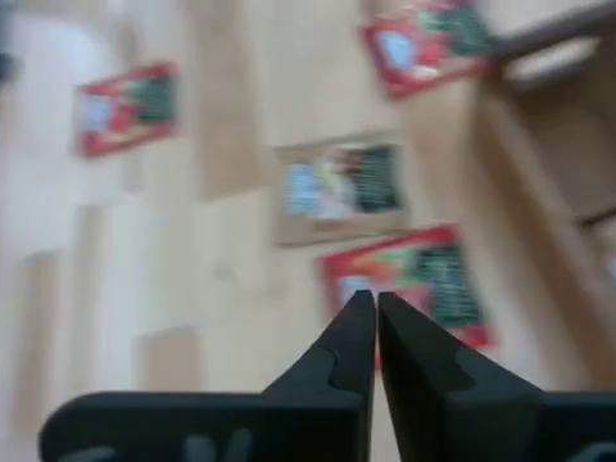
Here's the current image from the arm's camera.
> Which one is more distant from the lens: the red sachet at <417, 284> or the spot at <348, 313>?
red sachet at <417, 284>
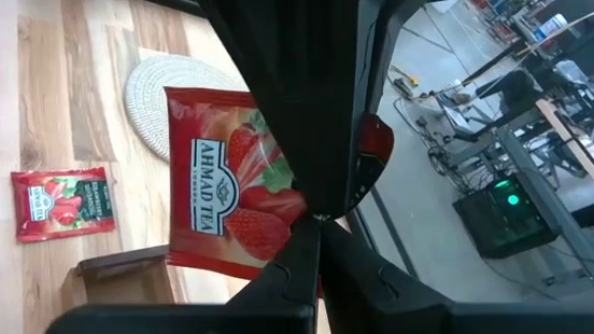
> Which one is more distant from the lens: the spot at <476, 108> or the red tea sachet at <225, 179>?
spot at <476, 108>
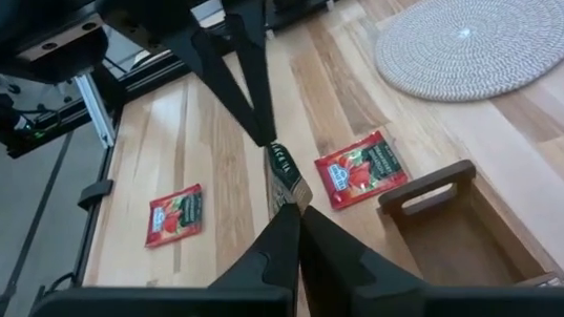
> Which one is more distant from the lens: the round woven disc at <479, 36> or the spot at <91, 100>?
spot at <91, 100>
